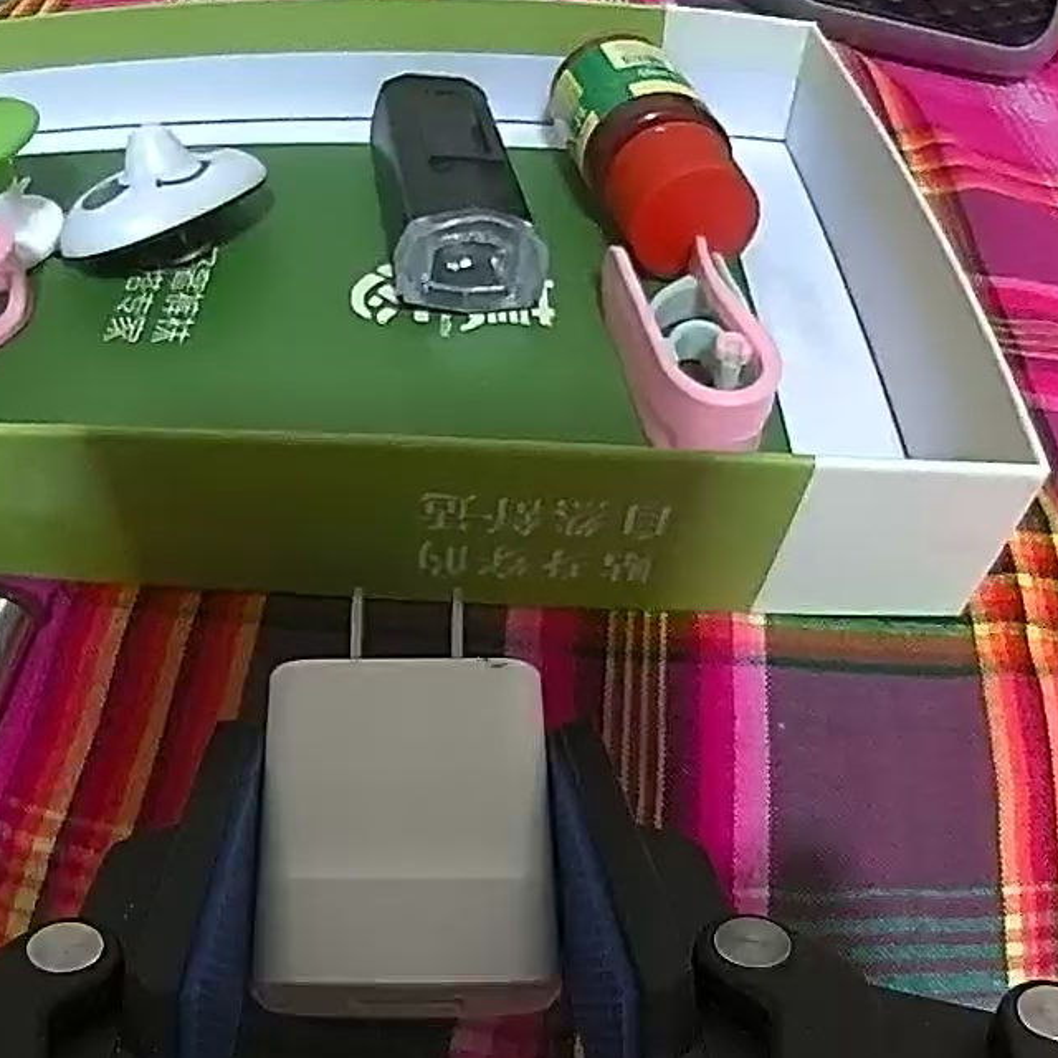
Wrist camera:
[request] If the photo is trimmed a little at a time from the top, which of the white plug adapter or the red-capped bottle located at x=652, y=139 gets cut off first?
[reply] the red-capped bottle
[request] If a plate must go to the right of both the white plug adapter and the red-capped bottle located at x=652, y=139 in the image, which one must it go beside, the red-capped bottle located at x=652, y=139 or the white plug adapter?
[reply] the red-capped bottle
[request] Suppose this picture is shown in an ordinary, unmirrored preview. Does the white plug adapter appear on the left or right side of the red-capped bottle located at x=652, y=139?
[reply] left
